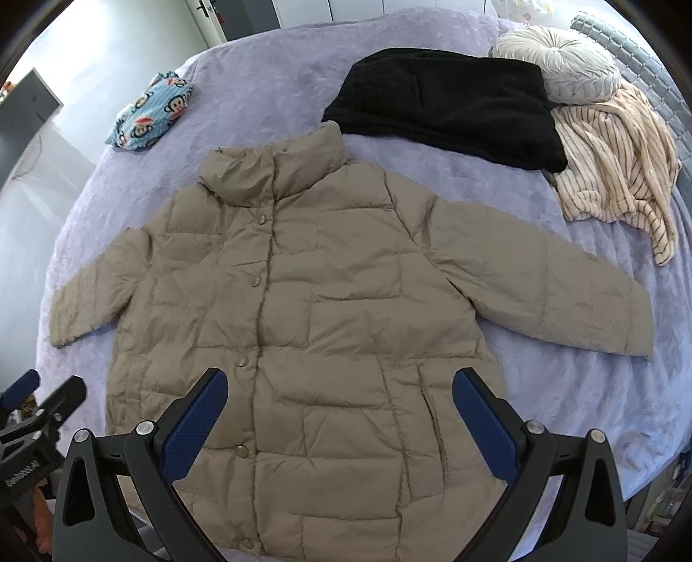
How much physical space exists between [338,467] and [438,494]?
0.366ft

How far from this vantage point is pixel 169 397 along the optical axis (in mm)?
259

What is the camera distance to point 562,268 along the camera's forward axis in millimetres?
284

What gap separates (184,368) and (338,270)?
0.221m

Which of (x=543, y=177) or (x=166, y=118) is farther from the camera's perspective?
(x=166, y=118)

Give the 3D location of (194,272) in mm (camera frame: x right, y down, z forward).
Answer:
(-195, -29, 317)

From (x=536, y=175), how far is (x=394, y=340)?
16.03 inches

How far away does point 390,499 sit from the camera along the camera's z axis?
20.8 centimetres

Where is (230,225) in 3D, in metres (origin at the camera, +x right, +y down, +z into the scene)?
(-0.155, -0.096, 0.342)

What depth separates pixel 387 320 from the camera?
10.92 inches

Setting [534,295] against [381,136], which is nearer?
[534,295]

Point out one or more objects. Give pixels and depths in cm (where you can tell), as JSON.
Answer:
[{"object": "striped cream garment", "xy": [614, 160]}, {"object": "black knit garment", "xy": [454, 103], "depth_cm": 36.0}, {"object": "round pleated cushion", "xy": [562, 65]}]

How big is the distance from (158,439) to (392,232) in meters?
0.302

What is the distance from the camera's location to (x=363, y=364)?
26.4cm

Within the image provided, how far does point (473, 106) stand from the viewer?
35.1cm

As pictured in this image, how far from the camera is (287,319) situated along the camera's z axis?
29.1 centimetres

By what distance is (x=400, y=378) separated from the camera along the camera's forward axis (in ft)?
0.842
